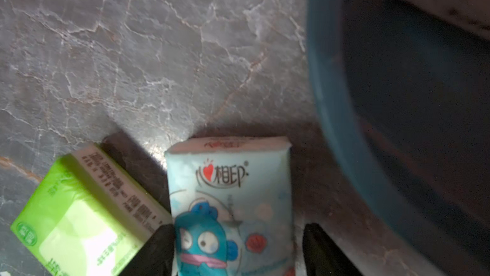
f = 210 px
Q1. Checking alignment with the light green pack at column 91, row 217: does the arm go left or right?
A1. left

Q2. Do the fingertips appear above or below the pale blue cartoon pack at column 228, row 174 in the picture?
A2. below

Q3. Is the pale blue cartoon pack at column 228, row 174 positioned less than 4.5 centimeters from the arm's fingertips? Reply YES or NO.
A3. YES

